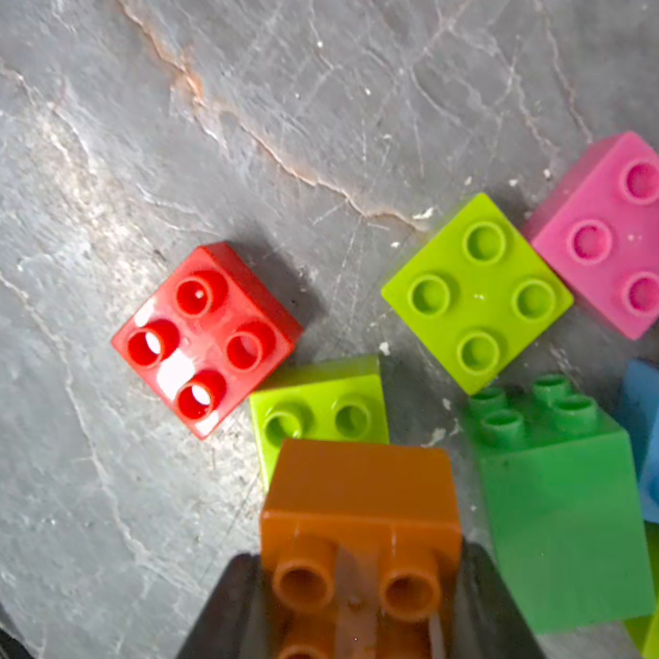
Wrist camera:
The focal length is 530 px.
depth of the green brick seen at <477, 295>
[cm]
12.0
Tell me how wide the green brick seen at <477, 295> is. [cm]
3.1
